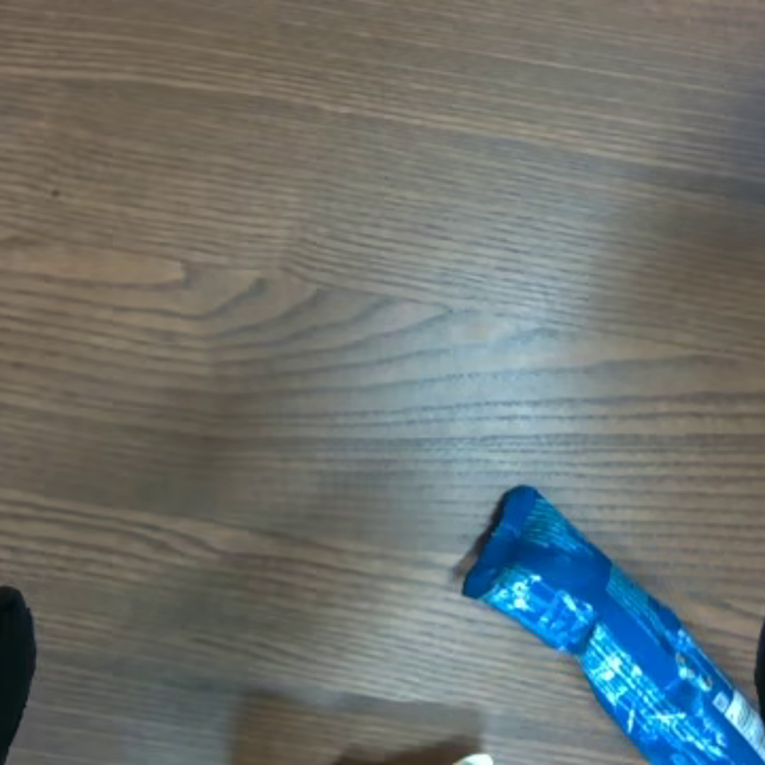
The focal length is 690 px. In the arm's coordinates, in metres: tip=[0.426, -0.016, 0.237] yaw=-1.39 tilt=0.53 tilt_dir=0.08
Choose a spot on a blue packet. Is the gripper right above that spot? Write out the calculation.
Blue packet: at (542, 574)
Going straight down, the gripper lands at: (357, 490)
Error right in the image ≈ 0.083 m
Error up in the image ≈ -0.035 m
Image right, in the arm's axes = (cos(yaw), sin(yaw)) = (cos(-1.39), sin(-1.39)) = (0.180, -0.984)
Image up, in the arm's axes = (-sin(yaw), cos(yaw)) = (0.984, 0.180)
Move = error right × image right + error up × image up = 0.083 × (0.180, -0.984) + (-0.035) × (0.984, 0.180) = (-0.020, -0.088) m
Target = tip + move = (0.426, -0.016) + (-0.020, -0.088) = (0.406, -0.104) m
Distance to move = √((-0.020)² + (-0.088)²) = 0.090 m
Lined up (within 0.02 m)? 0.090 ≥ 0.02, so no
